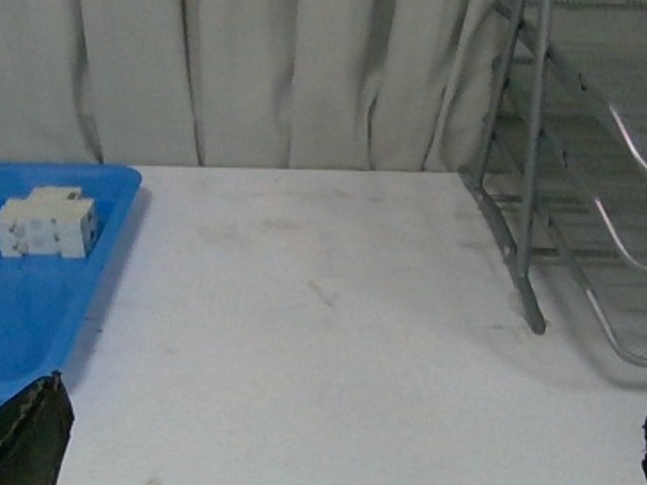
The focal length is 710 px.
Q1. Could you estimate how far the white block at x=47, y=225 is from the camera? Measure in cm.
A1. Approximately 57 cm.

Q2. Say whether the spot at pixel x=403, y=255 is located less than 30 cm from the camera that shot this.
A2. Nope

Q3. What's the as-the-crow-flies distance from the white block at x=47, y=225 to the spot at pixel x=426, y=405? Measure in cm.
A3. Roughly 33 cm.

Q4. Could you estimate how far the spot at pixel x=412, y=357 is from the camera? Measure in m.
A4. 0.51 m or so.

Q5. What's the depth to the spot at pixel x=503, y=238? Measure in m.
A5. It's 0.64 m away.

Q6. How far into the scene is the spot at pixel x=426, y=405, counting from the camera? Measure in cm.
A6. Depth: 47 cm.

